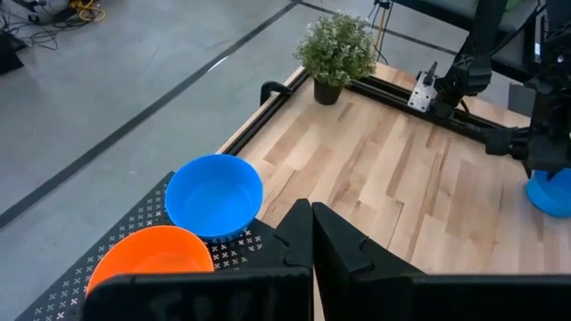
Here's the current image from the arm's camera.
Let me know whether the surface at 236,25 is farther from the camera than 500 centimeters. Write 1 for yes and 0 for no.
0

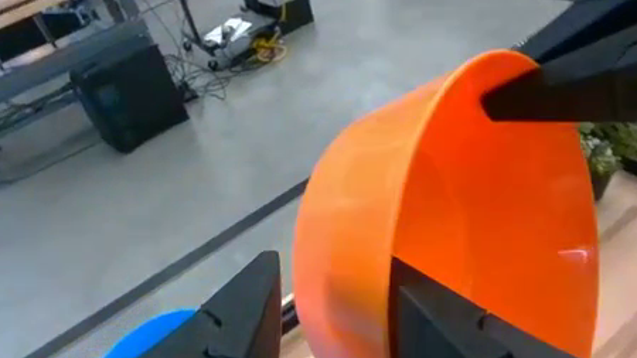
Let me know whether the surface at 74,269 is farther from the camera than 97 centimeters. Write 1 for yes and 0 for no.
1

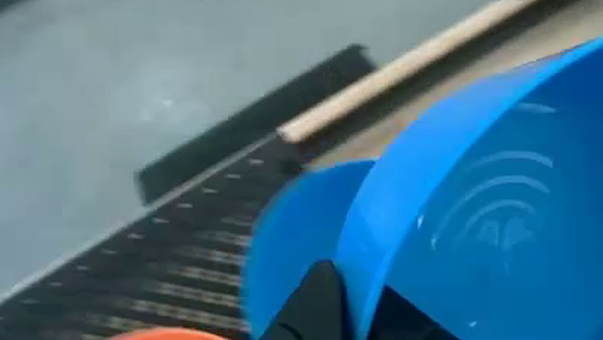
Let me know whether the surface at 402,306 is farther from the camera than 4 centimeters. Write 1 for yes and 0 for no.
1

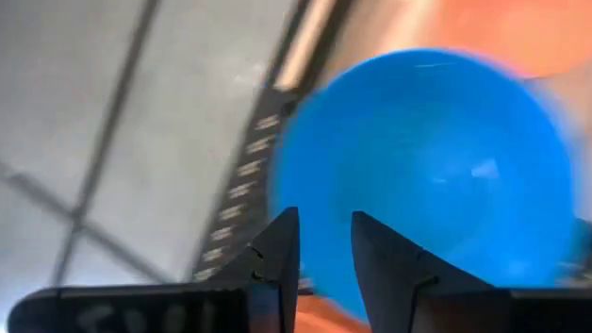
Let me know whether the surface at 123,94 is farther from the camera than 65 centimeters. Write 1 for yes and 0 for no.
1

